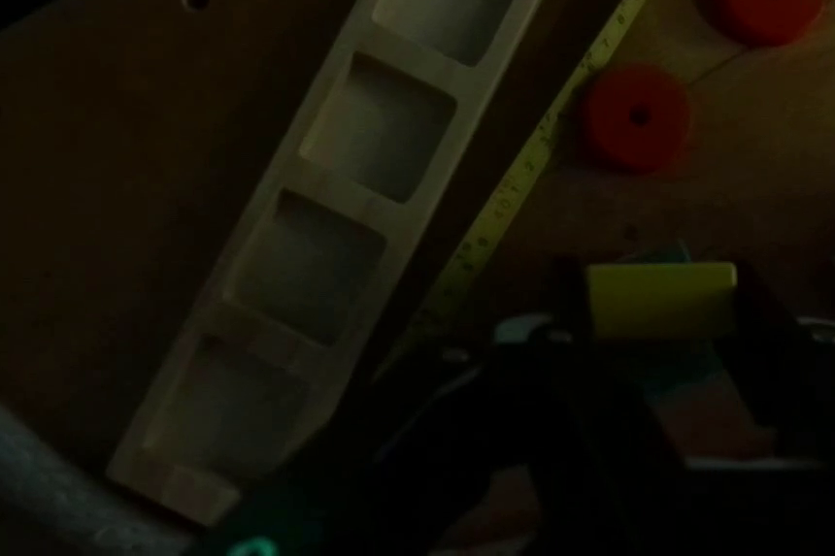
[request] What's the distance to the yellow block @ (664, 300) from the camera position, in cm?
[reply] 15.1 centimeters.
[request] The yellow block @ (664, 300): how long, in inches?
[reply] 1.2 inches.
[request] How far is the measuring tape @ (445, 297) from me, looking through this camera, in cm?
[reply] 23.5 centimeters.
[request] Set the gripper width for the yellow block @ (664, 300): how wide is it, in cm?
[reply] 1.6 centimeters.
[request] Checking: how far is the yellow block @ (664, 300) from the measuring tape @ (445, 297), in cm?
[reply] 10.1 centimeters.
